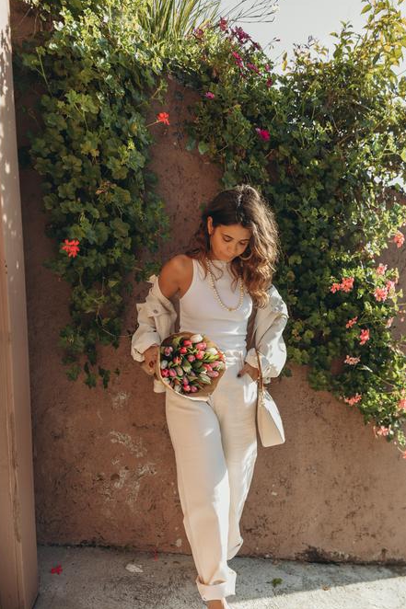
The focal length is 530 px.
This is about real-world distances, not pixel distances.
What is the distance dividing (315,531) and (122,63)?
2804 millimetres

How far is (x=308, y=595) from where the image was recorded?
112 inches

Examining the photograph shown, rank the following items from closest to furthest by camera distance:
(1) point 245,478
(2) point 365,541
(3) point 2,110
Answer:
(3) point 2,110, (1) point 245,478, (2) point 365,541

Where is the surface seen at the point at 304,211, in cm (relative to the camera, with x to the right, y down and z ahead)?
(54, -50, 283)

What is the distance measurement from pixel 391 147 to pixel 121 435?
2.20 metres

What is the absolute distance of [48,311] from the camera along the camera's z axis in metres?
2.83

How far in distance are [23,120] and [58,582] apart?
7.76 ft

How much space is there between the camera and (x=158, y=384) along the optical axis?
107 inches

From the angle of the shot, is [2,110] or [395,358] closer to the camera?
[2,110]

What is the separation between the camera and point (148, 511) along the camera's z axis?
3044mm

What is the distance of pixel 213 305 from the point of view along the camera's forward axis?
255cm

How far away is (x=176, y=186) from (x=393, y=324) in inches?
59.2

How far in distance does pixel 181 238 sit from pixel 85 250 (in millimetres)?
578

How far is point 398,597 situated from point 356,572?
0.26 meters

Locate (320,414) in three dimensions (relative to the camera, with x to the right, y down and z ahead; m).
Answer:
(0.70, 0.65, 3.12)

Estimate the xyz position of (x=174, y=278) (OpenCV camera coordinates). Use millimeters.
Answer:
(-140, -129, 2582)

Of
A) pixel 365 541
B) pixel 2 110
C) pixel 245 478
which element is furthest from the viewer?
pixel 365 541

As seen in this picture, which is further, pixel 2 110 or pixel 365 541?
pixel 365 541

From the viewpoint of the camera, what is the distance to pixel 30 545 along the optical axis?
8.28ft

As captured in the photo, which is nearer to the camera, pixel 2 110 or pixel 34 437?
pixel 2 110

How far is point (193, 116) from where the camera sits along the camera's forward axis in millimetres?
2852

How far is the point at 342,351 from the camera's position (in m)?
3.02

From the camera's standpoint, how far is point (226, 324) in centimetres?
258
